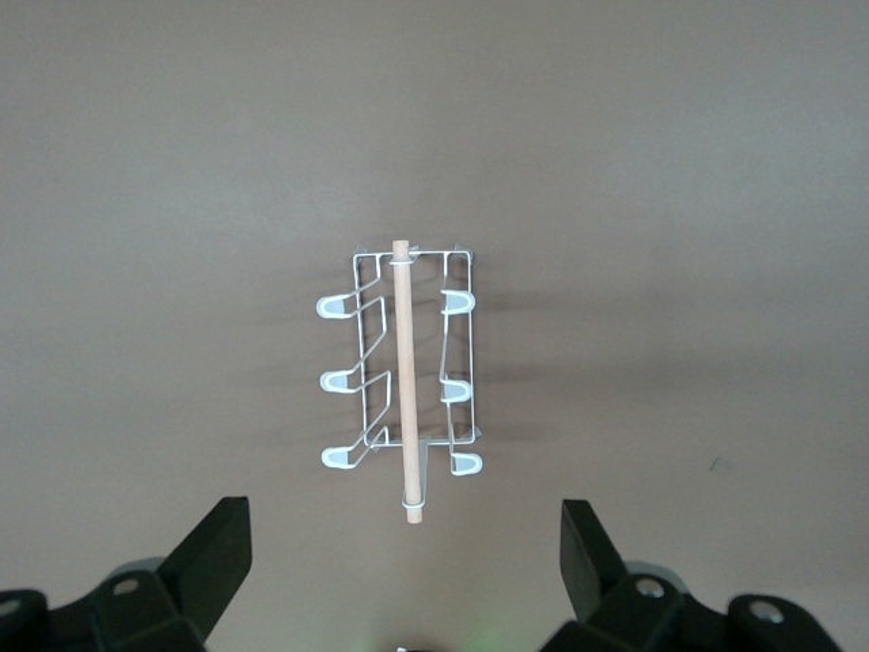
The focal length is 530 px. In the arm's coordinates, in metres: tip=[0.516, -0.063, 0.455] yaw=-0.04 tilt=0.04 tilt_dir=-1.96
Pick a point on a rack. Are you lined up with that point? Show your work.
Rack: at (401, 386)
Going straight down, the gripper lands at: (436, 334)
Offset right in the picture ≈ -0.026 m
Offset up in the picture ≈ -0.021 m
Picture right, in the arm's axes = (cos(yaw), sin(yaw)) = (cos(-0.04), sin(-0.04)) = (0.999, -0.040)
Picture up, in the arm's axes = (-sin(yaw), cos(yaw)) = (0.040, 0.999)
Move = offset right * picture right + offset up * picture up = -0.026 * (0.999, -0.040) + (-0.021) * (0.040, 0.999) = (-0.027, -0.020) m
Target = tip + move = (0.516, -0.063) + (-0.027, -0.020) = (0.489, -0.083) m
Length of the move = sqrt((-0.027)^2 + (-0.020)^2) = 0.034 m
Lined up (within 0.02 m)? 0.034 >= 0.02, so no
